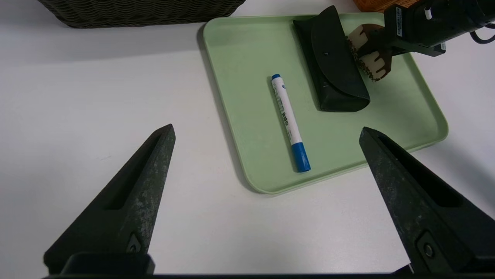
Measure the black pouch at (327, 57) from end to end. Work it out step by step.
Actual size ≈ 16.3 cm
Edge pixels: (312, 17), (348, 111)
Apparent size = √((348 − 312)² + (111 − 17)²) = 101 px
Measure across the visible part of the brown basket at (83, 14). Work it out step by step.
Actual size ≈ 22.5 cm
Edge pixels: (53, 13), (231, 13)
Apparent size = 231 − 53 = 178 px
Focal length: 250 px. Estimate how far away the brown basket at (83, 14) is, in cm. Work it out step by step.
Depth = focal length × actual size ÷ apparent size = 250 × 22.5 ÷ 178 = 31.6 cm
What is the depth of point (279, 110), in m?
0.358
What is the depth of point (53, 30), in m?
0.314
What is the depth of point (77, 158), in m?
0.272
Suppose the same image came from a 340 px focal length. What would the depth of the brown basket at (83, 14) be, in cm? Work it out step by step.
Depth = focal length × actual size ÷ apparent size = 340 × 22.5 ÷ 178 = 43.0 cm
